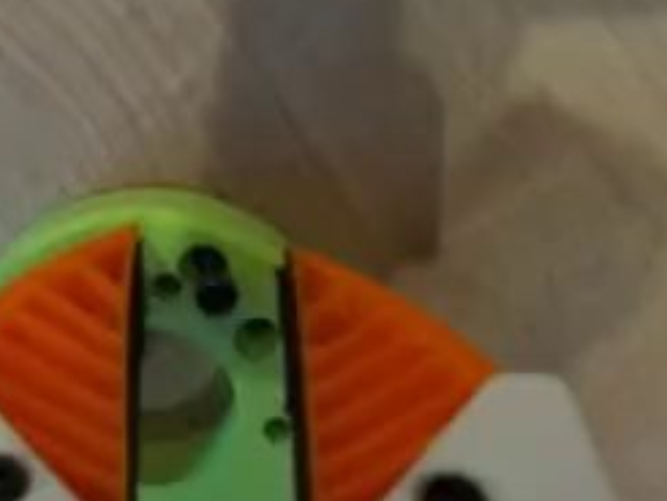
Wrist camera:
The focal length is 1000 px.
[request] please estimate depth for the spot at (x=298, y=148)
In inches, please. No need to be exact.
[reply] Estimated at 8 inches.
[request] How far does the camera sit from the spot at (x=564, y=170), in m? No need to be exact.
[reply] 0.22 meters or so.
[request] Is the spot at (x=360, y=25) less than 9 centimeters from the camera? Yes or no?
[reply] no
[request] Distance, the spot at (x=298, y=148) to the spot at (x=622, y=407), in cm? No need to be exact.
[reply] They're about 10 centimeters apart.
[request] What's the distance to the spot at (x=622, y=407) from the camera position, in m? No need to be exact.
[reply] The camera is 0.24 meters from the spot at (x=622, y=407).
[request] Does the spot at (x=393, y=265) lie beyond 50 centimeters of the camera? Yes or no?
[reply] no
